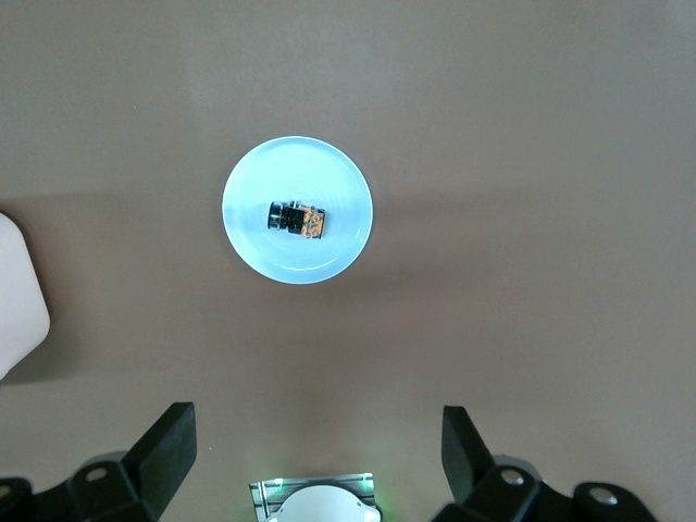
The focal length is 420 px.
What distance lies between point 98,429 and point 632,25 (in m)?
0.891

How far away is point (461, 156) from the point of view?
0.521m

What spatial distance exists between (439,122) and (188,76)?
30.2 centimetres

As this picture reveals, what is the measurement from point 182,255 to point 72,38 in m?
0.273

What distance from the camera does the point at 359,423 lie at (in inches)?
24.98

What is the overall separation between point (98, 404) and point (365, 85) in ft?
1.919

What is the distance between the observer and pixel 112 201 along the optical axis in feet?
1.735

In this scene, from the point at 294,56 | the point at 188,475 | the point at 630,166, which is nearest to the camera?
the point at 294,56

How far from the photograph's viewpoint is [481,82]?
0.496m

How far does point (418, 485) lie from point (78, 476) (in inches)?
26.39

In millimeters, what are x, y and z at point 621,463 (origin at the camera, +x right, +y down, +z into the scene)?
(433, 322, 667)

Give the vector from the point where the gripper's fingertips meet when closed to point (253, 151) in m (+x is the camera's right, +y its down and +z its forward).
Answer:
(-0.104, -0.191, 0.333)

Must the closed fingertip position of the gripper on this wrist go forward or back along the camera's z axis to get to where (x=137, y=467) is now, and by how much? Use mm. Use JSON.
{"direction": "back", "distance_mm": 52}

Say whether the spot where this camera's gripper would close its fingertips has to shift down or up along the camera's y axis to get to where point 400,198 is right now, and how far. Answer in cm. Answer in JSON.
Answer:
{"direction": "up", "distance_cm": 14.1}

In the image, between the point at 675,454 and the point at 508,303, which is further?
the point at 675,454

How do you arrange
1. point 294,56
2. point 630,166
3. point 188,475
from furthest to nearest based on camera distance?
point 188,475, point 630,166, point 294,56

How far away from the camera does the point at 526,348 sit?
602 mm

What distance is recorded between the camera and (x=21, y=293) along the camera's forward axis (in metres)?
0.507

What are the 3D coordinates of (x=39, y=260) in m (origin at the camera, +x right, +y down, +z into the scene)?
(-0.410, -0.003, 0.549)

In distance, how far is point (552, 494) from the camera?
0.347 feet

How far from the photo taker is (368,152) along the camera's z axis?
1.698ft

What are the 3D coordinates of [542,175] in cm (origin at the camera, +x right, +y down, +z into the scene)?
(24.2, -11.0, 52.9)

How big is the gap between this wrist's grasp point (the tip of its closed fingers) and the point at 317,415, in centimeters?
49.7

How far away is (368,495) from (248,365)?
0.297 meters

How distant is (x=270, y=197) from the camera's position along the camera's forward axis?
0.530 meters

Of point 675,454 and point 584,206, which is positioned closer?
point 584,206

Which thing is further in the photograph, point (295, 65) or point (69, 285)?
point (69, 285)
